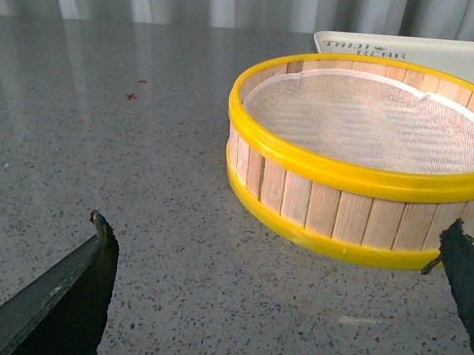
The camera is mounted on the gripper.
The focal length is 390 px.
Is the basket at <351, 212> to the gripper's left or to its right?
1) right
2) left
1) right
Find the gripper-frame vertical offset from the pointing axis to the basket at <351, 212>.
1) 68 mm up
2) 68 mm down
2) 68 mm down
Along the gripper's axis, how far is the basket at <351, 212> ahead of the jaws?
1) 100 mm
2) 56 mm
1) 100 mm
